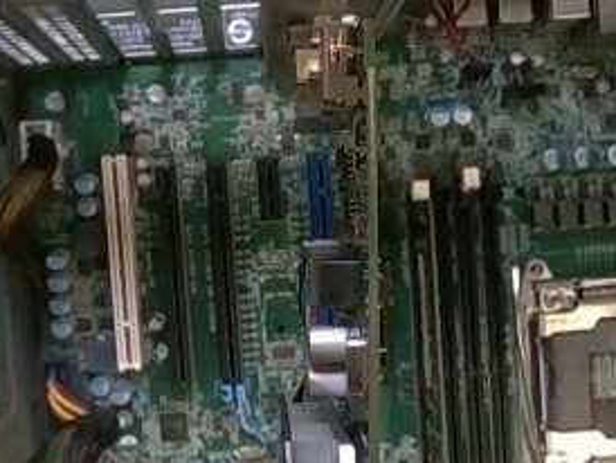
the point at (405, 171) distance from the memory sockets at pixel (450, 360) = 3.1 in
the memory sockets at pixel (450, 360) depth estimate = 14.4 in
real distance the point at (446, 407) to the point at (403, 171) = 3.9 in
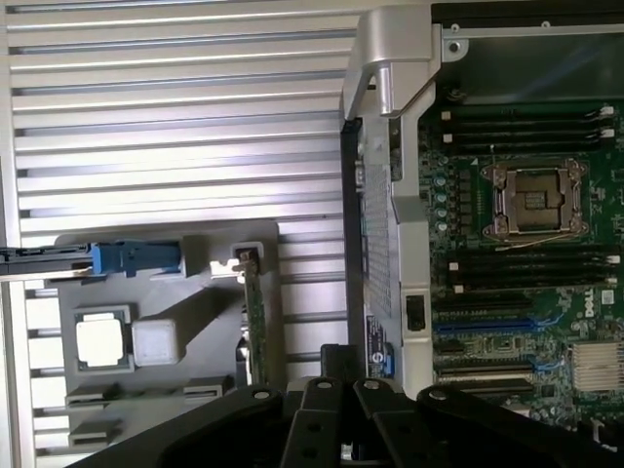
the gpu at pixel (254, 322) distance from the point at (299, 280) = 3.2 in
the point at (106, 74) depth estimate = 14.8 in
real distance the point at (136, 18) to the point at (576, 292) = 19.7 in
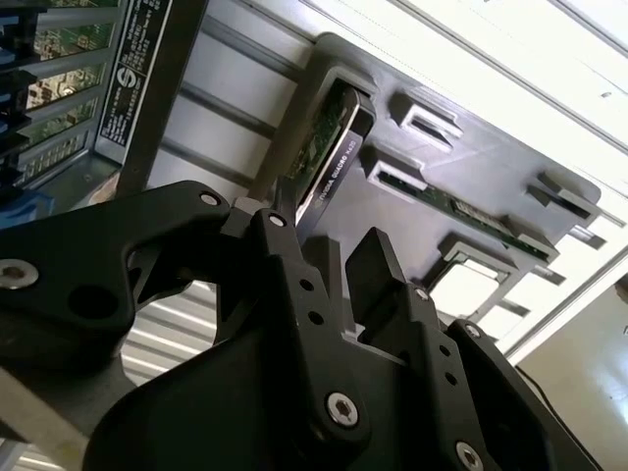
the gpu at pixel (330, 148) distance from the narrow memory stick at pixel (462, 211) = 4.8 in
the point at (508, 78) depth estimate = 9.1 in
real distance the point at (256, 336) to the point at (508, 78) = 9.0 in
